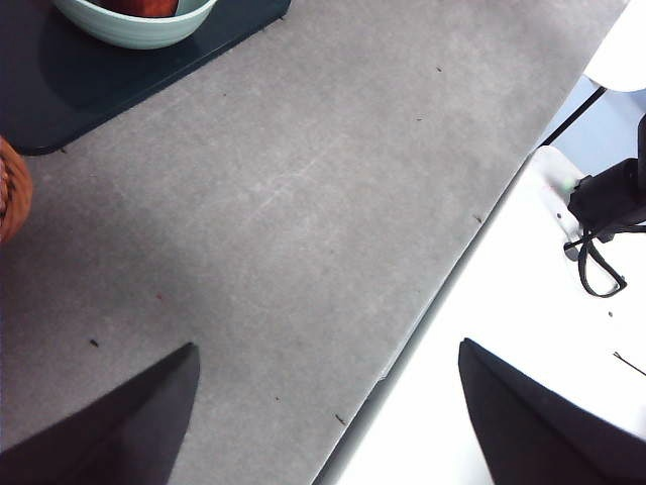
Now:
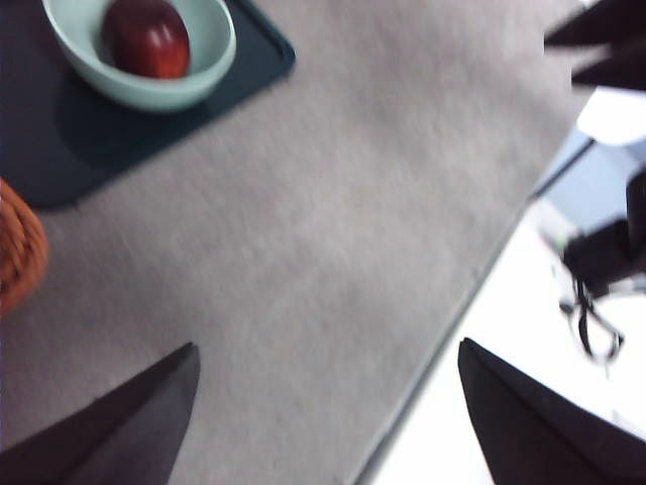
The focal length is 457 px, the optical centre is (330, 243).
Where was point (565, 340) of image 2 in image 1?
[571, 285]
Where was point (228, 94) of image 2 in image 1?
[219, 32]
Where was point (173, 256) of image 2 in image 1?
[166, 199]
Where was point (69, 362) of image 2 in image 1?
[64, 304]
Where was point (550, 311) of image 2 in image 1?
[553, 255]
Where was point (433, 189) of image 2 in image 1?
[436, 133]
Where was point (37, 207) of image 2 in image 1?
[21, 147]
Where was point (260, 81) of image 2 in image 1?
[253, 18]
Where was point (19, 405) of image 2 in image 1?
[15, 346]
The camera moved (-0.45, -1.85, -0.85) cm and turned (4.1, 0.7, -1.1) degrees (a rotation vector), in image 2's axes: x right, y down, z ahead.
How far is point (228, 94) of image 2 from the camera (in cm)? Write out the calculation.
In image 1: (219, 32)
Lens distortion: small
Without the rotation = (219, 32) rotated by (-4.1, -0.7, 1.1) degrees = (220, 68)
Disparity in y = 68 - 94 = -26 px
Pixels from centre = 68 - 243 = -175 px
Depth = (focal length * move down - pixels from centre * move ahead) / disparity = (457 * (-1.85) - (-175) * (-0.85)) / (-26) = (-845.45 - 148.75) / (-26) = -994.2 / (-26) = 38.2 cm
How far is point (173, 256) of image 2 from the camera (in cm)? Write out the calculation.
In image 1: (166, 199)
Lens distortion: small
Without the rotation = (166, 199) rotated by (-4.1, -0.7, 1.1) degrees = (161, 229)
Disparity in y = 229 - 256 = -27 px
Pixels from centre = 229 - 243 = -14 px
Depth = (focal length * move down - pixels from centre * move ahead) / disparity = (457 * (-1.85) - (-14) * (-0.85)) / (-27) = (-845.45 - 11.9) / (-27) = -857.35 / (-27) = 31.8 cm
